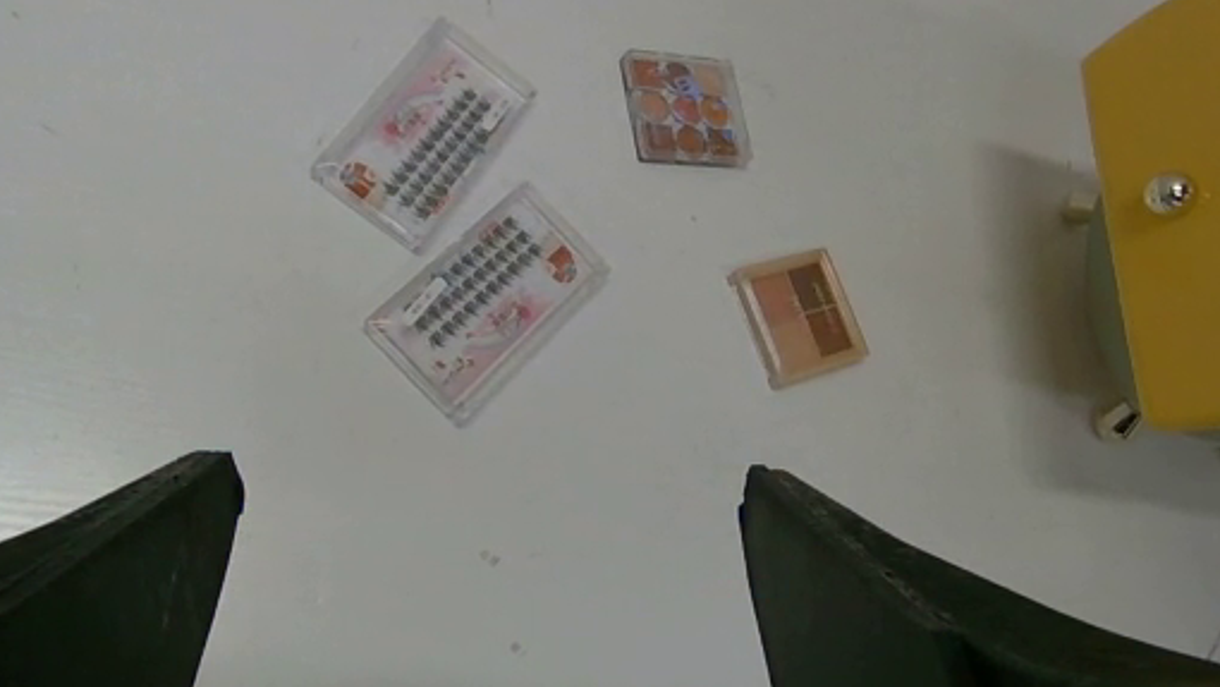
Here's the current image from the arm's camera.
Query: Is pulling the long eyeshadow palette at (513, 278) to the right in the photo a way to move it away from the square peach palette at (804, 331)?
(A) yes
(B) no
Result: (B)
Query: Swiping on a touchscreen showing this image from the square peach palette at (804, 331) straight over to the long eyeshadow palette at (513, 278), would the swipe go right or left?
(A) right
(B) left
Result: (B)
